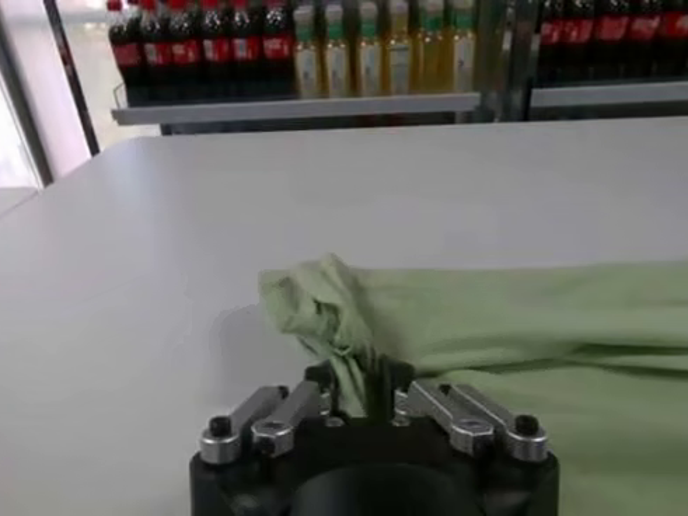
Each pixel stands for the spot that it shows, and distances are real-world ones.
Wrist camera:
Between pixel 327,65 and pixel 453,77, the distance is 292 millimeters.
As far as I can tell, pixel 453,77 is 1067 millimeters from the camera.
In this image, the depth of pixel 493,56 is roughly 1025 millimeters.
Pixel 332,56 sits 1052 millimeters from the camera.
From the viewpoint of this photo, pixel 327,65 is 1066 millimeters away.
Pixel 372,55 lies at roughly 1051 millimeters from the camera.
